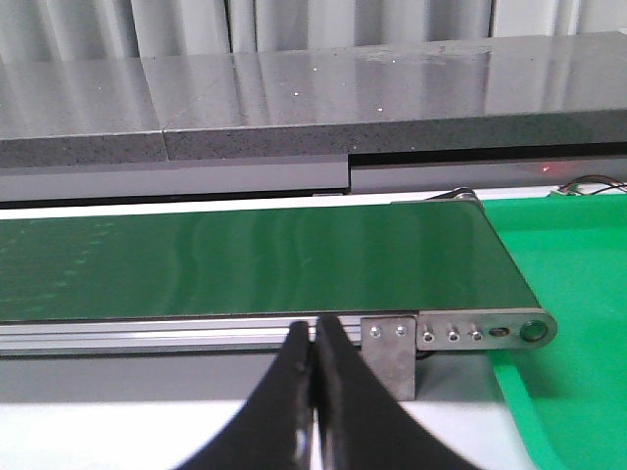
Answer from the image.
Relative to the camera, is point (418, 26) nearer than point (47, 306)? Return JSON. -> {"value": false}
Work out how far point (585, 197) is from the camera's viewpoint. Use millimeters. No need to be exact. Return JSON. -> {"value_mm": 494}
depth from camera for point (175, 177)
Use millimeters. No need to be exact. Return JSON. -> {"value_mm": 618}
